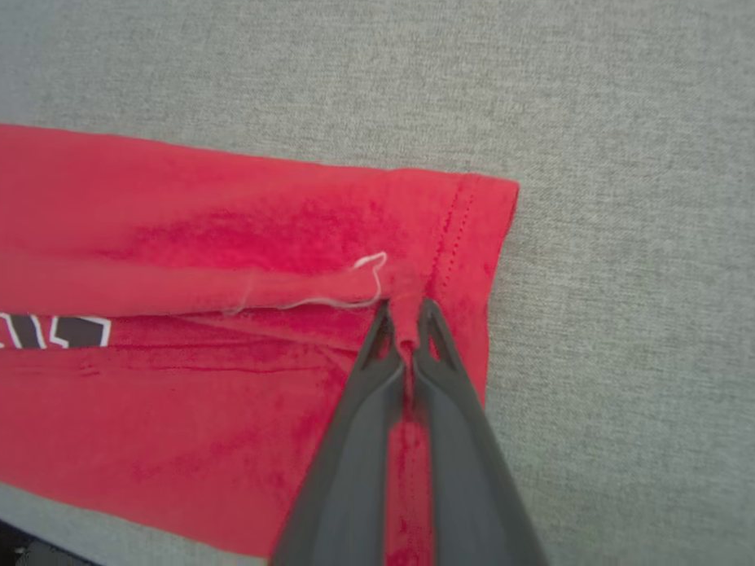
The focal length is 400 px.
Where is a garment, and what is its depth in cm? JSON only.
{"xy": [195, 261], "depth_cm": 14.8}
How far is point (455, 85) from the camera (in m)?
0.145
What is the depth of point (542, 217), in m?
0.132
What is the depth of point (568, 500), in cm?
12.1
